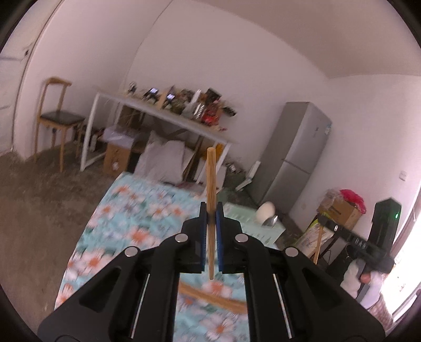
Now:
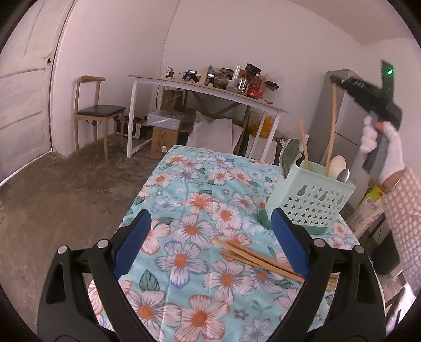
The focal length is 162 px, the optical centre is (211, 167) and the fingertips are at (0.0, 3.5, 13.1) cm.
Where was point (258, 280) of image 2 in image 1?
[185, 304]
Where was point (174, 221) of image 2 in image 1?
[117, 252]
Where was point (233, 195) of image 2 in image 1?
[168, 230]
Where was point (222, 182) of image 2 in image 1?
[159, 217]
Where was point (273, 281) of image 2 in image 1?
[199, 306]
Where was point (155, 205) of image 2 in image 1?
[101, 236]
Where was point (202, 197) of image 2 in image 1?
[141, 231]
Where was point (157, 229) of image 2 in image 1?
[103, 259]
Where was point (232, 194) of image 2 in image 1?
[167, 229]
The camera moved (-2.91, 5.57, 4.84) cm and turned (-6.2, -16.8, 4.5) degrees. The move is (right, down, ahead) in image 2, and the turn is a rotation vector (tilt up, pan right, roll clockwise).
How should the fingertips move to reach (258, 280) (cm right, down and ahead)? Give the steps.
Same point in image 1: (185, 304)
Lens distortion: too large to triangulate
Estimated depth ~ 18.0 cm
Right of the camera ~ 6.6 cm
Down from the camera ~ 15.9 cm
From the fingertips = (right, down, depth) - fingertips = (6.6, 15.9, 18.0) - (0.0, 3.5, 13.1) = (6.6, 12.4, 4.9) cm
Between the fingers? no
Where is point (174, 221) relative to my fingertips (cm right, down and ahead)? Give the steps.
Same point in image 1: (117, 252)
Lens distortion: too large to triangulate
Estimated depth ~ 23.5 cm
Right of the camera ~ -5.6 cm
Down from the camera ~ 8.3 cm
From the fingertips = (right, down, depth) - fingertips = (-5.6, 8.3, 23.5) - (0.0, 3.5, 13.1) = (-5.6, 4.8, 10.4) cm
Between the fingers? no
